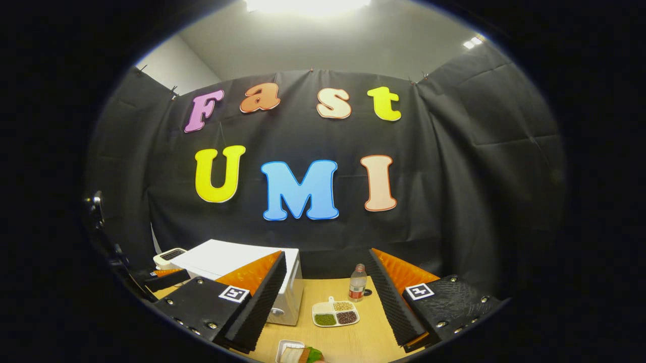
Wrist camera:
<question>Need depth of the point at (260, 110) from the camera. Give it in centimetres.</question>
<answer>I'd estimate 71.7 centimetres.</answer>
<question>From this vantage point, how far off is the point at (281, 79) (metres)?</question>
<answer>The camera is 0.740 metres from the point at (281, 79).</answer>
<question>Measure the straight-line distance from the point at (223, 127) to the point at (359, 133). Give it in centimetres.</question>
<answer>Roughly 71.6 centimetres.</answer>
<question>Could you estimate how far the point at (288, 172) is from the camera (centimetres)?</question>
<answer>The camera is 72.9 centimetres from the point at (288, 172).</answer>
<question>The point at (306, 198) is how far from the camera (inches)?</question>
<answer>About 28.8 inches.</answer>
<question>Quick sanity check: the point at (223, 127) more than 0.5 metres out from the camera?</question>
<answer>Yes.</answer>
